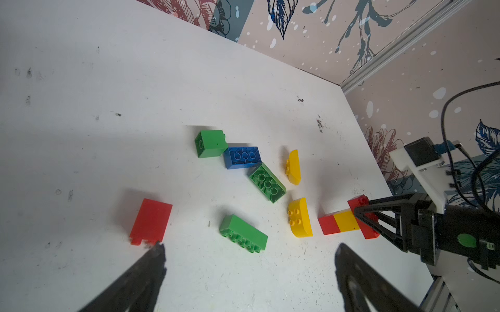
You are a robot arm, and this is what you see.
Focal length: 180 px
How much further along its pointing direction must the tool tip go to reach the level of the loose red brick? [m] Roughly is fine.
approximately 0.08m
how far is the hand from the small tower at the finger tips
[m] Roughly is fine.
approximately 0.31m
What's the left-right separation from the fingertips to the loose red brick? [m] Roughly is fine.
left by 0.11m
